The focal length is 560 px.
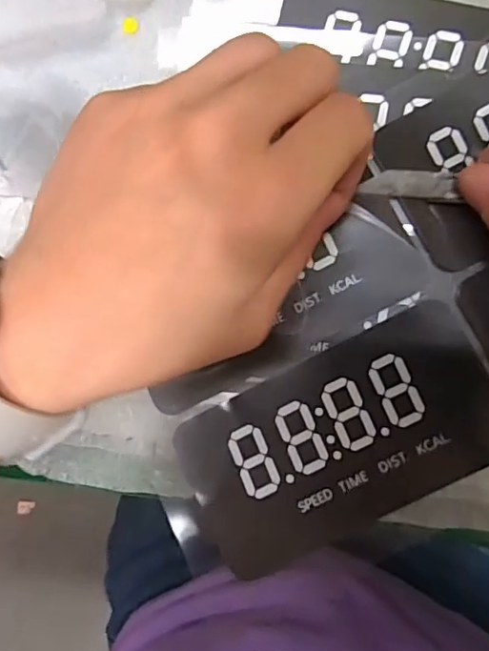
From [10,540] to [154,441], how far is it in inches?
39.25

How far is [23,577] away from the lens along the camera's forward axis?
1.08 meters

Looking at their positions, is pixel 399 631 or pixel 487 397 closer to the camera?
pixel 487 397

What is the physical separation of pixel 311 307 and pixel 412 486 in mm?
71

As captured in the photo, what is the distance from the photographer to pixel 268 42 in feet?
0.55

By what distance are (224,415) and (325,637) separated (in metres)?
0.20

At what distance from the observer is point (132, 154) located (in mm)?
145

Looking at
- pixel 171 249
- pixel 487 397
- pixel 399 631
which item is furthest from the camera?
pixel 399 631

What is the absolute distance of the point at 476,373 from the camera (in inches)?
7.92

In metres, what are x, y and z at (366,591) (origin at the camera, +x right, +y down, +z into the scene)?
(0.076, 0.164, 0.375)

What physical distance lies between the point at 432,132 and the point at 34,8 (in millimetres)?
162

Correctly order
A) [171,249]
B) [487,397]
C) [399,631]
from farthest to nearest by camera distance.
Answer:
[399,631] > [487,397] > [171,249]

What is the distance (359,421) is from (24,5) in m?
0.21

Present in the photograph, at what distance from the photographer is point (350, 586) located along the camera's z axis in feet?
1.23

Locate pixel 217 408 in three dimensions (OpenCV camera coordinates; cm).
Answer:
(-1.0, 3.0, 21.3)

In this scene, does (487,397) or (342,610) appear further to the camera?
(342,610)

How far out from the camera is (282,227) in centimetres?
14.4

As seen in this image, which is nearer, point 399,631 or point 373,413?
point 373,413

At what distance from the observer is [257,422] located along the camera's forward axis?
21.1 cm

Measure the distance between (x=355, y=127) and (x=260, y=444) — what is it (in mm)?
116

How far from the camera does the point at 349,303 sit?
0.680ft

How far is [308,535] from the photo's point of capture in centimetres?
20.9

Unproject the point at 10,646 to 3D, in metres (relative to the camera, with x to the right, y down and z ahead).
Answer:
(-0.432, 0.585, 1.094)
